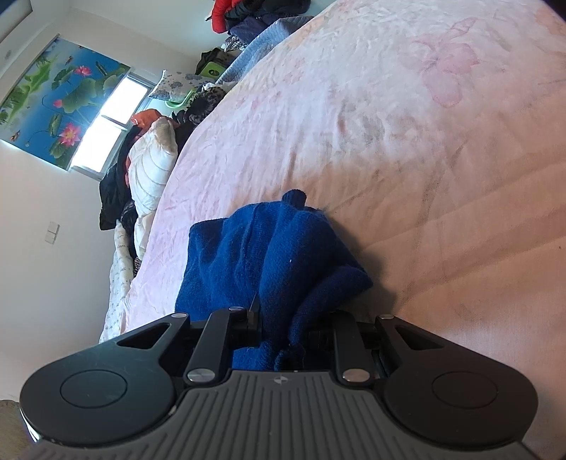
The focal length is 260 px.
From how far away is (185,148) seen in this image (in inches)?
27.67

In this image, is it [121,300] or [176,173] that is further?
[121,300]

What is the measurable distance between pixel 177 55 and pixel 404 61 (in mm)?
3030

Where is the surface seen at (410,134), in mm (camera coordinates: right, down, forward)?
(84, -65, 146)

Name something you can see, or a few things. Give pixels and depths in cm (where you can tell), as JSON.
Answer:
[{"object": "bed", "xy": [389, 141], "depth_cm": 15.9}, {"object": "window", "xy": [105, 130]}]

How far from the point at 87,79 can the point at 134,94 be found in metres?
0.561

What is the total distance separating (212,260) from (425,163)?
174 mm

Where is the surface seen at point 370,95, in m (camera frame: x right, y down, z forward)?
(0.075, -0.117, 0.188)

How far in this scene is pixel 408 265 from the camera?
0.124 metres

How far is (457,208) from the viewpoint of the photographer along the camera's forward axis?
0.110 meters

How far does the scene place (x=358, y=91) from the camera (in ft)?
0.667

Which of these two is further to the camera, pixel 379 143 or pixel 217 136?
pixel 217 136

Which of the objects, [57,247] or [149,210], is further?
[57,247]

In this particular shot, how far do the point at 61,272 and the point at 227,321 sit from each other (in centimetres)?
236.8

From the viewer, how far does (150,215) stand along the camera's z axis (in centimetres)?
86.7

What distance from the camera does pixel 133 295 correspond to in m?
0.681

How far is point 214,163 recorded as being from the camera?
45.3cm

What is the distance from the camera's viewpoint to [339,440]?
3.7cm
